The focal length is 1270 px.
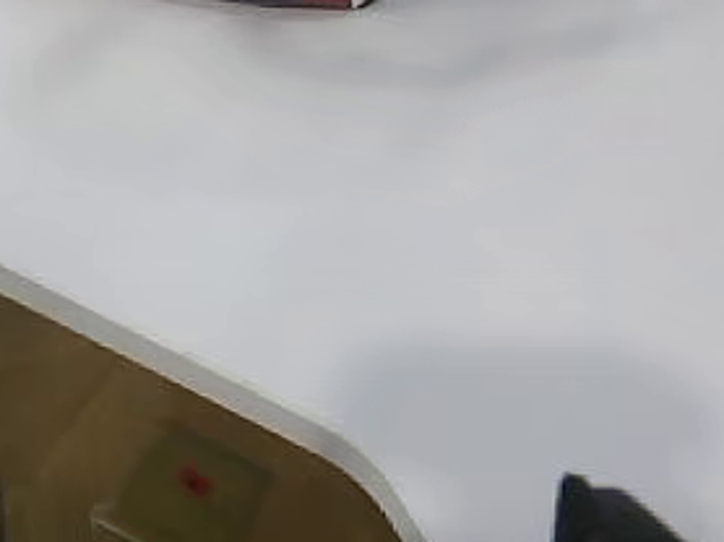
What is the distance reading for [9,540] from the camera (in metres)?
1.171

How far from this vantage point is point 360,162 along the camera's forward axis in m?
0.408

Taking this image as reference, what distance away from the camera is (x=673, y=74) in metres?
0.445

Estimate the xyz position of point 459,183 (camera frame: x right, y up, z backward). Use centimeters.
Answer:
(3.1, 2.8, -40.7)

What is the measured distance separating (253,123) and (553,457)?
14.6 cm

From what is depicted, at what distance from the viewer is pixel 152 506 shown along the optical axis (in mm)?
1204

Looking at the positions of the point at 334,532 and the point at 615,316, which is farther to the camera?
the point at 334,532

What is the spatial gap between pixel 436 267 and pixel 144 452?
901 mm

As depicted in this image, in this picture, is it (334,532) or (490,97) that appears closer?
(490,97)

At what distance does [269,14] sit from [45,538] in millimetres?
848

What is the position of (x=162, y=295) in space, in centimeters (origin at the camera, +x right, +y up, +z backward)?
(-5.8, -0.7, -37.1)

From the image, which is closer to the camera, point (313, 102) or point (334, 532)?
point (313, 102)

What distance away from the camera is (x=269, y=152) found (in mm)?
408

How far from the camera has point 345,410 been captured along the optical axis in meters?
0.354

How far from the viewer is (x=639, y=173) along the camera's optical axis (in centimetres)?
41.6

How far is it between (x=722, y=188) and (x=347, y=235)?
122 mm

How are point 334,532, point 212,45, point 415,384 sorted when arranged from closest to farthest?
point 415,384 < point 212,45 < point 334,532

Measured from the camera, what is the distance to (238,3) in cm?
44.6

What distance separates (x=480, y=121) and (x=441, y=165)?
0.96 inches

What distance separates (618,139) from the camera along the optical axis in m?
0.424

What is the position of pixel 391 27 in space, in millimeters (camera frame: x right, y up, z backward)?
(10, 84, -447)

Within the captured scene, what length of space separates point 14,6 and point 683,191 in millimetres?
231

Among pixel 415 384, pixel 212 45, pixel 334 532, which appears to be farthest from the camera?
pixel 334 532
